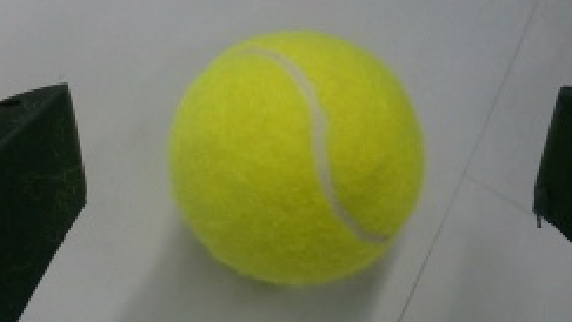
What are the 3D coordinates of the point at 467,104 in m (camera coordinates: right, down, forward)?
(0.072, -0.022, 0.203)

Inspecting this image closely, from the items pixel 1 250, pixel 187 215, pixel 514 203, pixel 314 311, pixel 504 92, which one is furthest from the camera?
pixel 504 92

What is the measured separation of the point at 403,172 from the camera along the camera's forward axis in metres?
0.12

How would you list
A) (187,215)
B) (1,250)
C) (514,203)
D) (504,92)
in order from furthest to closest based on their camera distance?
(504,92)
(514,203)
(187,215)
(1,250)

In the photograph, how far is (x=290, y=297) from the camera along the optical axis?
155 mm

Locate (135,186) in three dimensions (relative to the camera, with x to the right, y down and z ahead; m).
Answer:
(-0.048, 0.008, 0.161)

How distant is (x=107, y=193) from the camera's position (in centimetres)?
15.8

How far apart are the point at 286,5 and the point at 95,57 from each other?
7.9 centimetres

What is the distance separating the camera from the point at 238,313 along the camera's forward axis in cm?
15.0

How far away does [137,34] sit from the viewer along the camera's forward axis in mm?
188

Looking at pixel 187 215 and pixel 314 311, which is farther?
pixel 314 311

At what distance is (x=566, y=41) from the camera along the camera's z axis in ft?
0.76

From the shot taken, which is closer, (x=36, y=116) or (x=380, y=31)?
(x=36, y=116)

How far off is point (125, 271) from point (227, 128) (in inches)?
2.56

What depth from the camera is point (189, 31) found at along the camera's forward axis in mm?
193

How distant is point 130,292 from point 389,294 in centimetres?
7.8

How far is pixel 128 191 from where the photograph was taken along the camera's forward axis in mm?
160

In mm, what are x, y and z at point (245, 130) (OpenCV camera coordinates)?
(-9, -7, 109)

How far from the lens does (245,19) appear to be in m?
0.20

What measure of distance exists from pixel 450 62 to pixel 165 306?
14.7cm

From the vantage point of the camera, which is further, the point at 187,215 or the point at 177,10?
the point at 177,10

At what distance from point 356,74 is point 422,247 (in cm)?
7.8

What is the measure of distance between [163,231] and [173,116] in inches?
1.64
